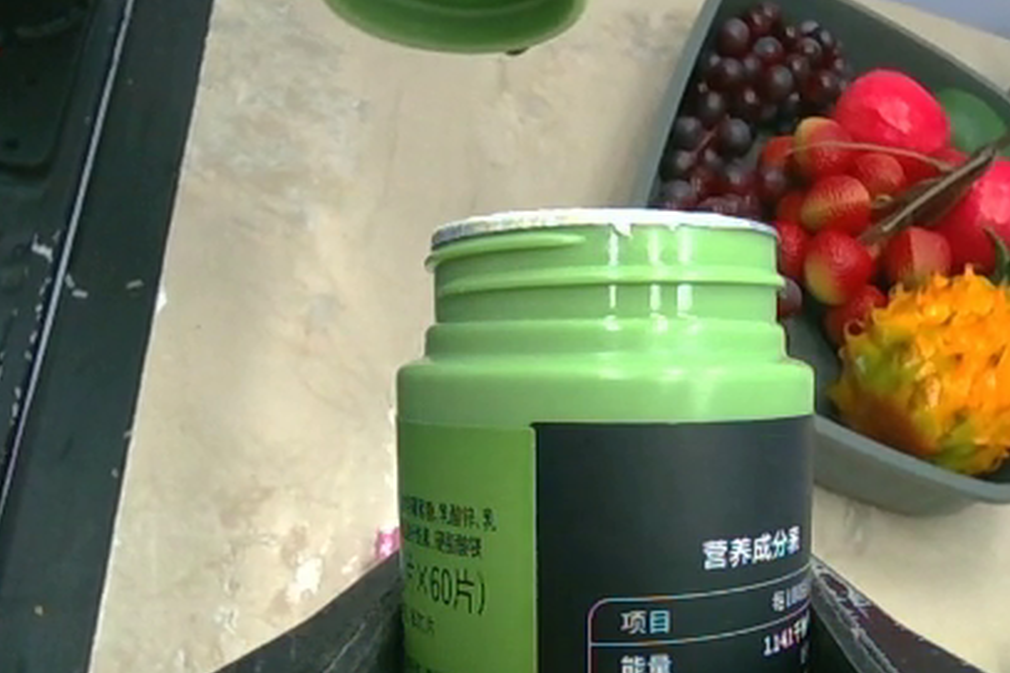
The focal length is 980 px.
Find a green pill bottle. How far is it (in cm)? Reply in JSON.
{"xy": [606, 403], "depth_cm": 9.2}
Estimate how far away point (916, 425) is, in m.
0.459
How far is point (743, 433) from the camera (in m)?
0.098
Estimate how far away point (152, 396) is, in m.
0.401
